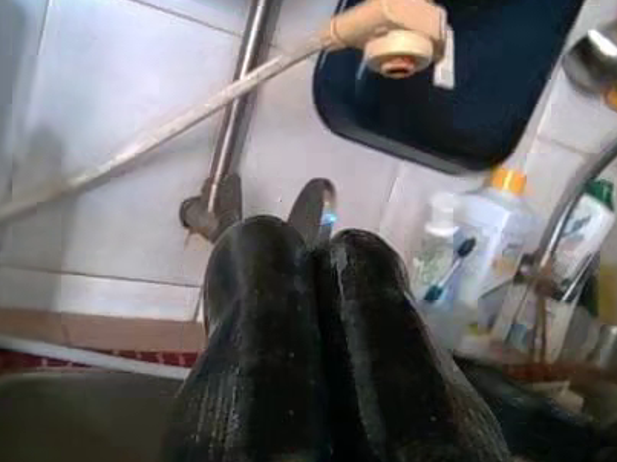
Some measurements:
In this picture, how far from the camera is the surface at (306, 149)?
604 millimeters
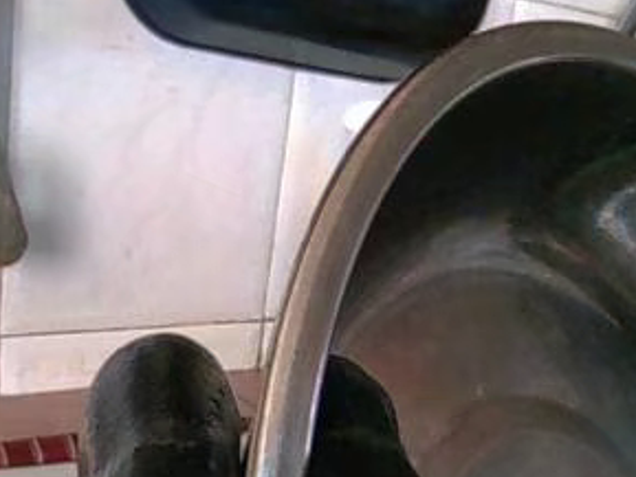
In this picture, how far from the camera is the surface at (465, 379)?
162 millimeters
